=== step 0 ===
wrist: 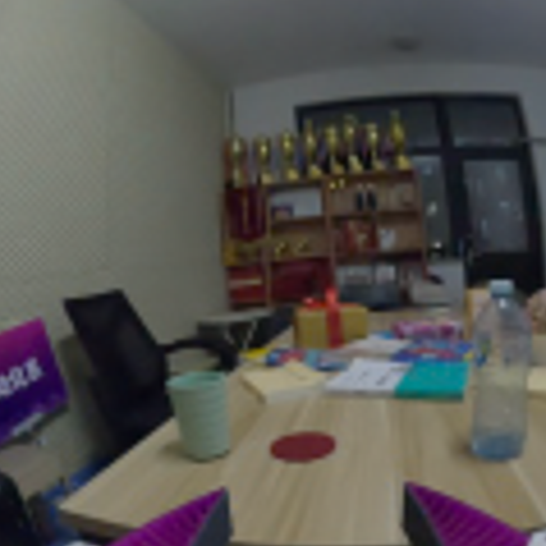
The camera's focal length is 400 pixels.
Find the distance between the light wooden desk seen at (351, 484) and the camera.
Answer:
0.41 m
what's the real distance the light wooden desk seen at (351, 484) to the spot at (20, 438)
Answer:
1.62 m
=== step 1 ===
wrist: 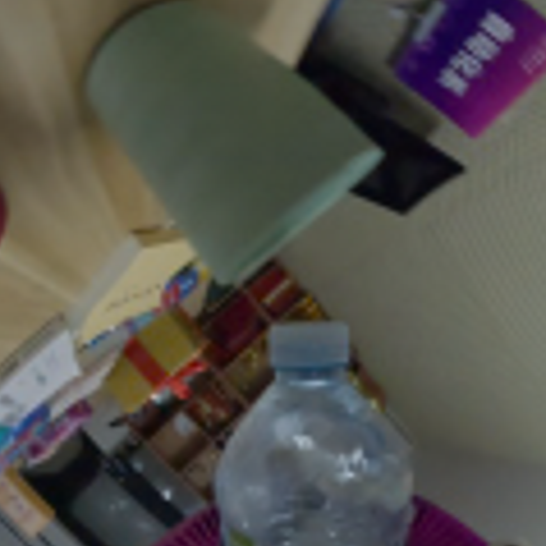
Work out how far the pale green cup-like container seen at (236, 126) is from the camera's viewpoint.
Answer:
0.12 m
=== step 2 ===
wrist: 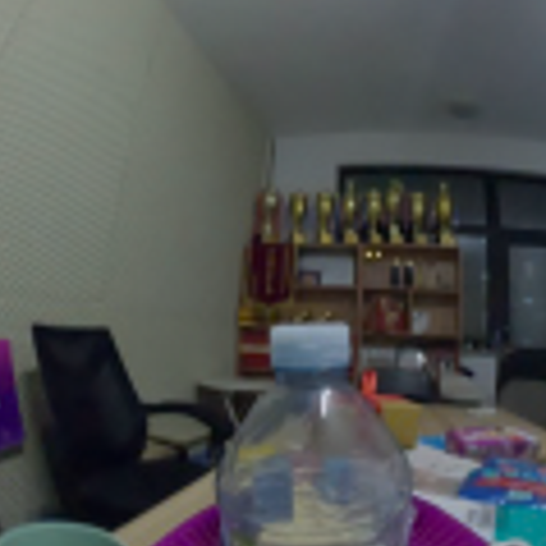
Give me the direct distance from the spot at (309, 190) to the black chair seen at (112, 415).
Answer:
2.89 m
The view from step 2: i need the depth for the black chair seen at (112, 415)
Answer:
1.43 m
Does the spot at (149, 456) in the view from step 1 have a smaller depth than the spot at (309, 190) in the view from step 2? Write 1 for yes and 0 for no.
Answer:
1
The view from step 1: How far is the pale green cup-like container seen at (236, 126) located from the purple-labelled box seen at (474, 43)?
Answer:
1.39 m
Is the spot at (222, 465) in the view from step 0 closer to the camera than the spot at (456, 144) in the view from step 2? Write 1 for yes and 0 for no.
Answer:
1
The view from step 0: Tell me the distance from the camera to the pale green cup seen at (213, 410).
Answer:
0.52 m
